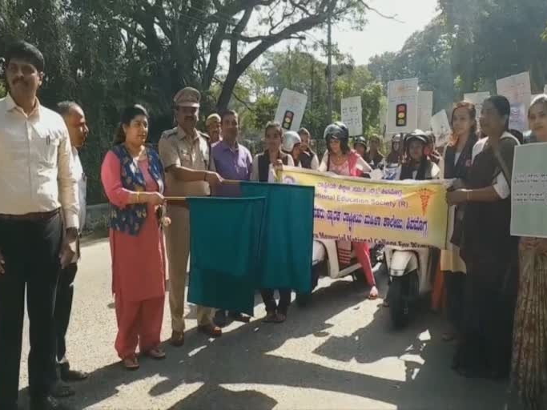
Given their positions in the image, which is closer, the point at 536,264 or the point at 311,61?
the point at 536,264

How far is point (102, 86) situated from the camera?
42.8ft

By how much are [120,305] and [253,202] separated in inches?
51.0

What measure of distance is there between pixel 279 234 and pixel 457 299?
162 centimetres

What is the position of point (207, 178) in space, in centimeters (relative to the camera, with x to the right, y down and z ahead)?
(-56, -22, 462)

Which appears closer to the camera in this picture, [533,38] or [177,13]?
[177,13]

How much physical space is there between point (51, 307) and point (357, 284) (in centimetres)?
420

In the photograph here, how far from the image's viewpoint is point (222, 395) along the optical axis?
3.71 metres

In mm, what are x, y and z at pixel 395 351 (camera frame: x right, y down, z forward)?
(1007, 1215, 4524)

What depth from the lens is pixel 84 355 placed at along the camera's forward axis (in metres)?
4.47

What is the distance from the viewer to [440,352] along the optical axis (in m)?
4.49

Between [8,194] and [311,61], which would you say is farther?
[311,61]

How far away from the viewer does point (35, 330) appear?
3.34 m

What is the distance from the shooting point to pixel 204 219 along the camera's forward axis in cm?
419

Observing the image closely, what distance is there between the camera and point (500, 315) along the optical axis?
155 inches

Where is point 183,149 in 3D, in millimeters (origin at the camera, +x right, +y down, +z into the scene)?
(-775, -477, 4731)

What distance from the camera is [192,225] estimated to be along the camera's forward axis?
13.8 ft

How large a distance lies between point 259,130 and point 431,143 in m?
21.9

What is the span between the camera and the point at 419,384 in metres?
3.86

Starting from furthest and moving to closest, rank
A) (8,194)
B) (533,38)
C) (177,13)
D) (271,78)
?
(271,78), (533,38), (177,13), (8,194)

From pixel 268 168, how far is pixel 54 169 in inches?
98.1

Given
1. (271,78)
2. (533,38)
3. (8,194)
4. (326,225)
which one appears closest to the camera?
(8,194)

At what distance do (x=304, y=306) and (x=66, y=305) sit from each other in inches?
104
